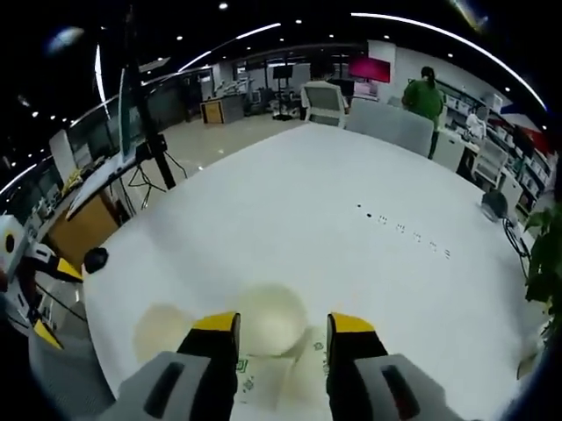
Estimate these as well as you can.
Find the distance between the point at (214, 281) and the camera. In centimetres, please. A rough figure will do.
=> 27
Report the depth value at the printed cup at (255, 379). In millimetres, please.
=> 120
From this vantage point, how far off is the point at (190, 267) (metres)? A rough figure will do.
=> 0.29
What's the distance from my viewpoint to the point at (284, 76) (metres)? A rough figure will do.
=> 2.82
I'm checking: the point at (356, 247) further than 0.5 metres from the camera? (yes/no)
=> No.
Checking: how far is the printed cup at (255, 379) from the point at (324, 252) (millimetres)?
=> 221
